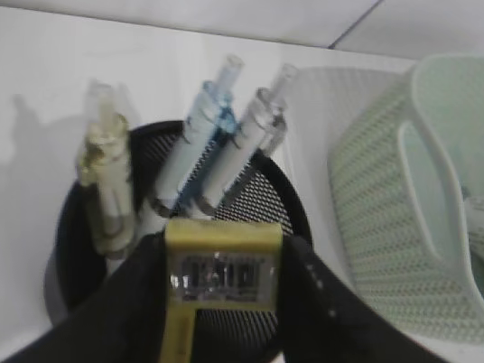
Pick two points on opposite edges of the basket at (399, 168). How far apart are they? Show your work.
Actual size ≈ 13.3 cm
Opposite edges: (414, 68), (414, 331)
Size in pixels = 331 − 68 = 263 px
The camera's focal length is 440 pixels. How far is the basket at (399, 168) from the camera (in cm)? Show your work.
Distance = focal length × actual size / size in pixels = 440 × 13.3 / 263 = 22.3 cm
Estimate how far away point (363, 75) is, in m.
0.33
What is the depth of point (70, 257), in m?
0.12
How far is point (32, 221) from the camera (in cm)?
21.1
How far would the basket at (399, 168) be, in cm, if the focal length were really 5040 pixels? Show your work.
Distance = focal length × actual size / size in pixels = 5040 × 13.3 / 263 = 254.9 cm
